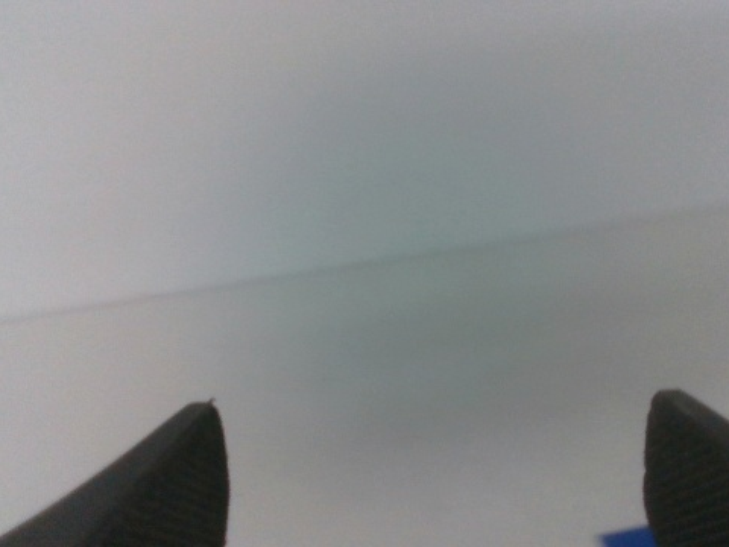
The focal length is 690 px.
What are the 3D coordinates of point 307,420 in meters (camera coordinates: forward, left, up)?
(0.472, 0.038, -0.100)

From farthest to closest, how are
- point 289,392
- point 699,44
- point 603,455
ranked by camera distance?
point 699,44 → point 289,392 → point 603,455

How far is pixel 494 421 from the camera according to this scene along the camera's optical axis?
45.8 cm

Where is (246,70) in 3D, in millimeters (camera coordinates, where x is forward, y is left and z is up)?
(530, 88, 153)

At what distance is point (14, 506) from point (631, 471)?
1.230ft

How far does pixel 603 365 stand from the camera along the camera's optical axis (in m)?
0.492

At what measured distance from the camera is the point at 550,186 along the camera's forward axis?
23.78 inches

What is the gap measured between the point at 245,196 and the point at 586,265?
0.297 m

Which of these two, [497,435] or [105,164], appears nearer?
[497,435]

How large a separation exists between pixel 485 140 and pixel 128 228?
0.991 ft

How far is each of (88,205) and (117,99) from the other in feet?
0.292

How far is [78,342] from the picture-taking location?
0.558 meters

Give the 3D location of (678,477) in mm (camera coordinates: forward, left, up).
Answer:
(102, -48, -31)

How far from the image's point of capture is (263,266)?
0.609 m

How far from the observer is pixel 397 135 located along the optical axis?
1.854 feet

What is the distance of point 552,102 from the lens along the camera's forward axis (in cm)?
56.3

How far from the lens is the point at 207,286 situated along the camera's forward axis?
609mm

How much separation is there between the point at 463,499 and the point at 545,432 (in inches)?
3.06

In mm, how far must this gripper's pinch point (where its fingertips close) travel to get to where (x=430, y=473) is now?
324

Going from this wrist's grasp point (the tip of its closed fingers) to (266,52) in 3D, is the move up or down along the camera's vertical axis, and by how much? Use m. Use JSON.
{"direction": "up", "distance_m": 0.195}

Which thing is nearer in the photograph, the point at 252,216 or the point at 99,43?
the point at 99,43

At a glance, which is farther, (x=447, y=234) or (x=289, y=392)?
(x=447, y=234)

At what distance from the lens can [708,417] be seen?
100mm

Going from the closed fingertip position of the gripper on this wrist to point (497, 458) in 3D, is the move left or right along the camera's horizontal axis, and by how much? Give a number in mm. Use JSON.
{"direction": "right", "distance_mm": 71}

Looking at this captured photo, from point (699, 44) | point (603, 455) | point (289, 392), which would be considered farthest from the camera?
point (699, 44)

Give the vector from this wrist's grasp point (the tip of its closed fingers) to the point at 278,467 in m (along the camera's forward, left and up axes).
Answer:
(0.321, 0.067, -0.093)

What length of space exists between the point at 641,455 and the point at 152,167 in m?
0.415
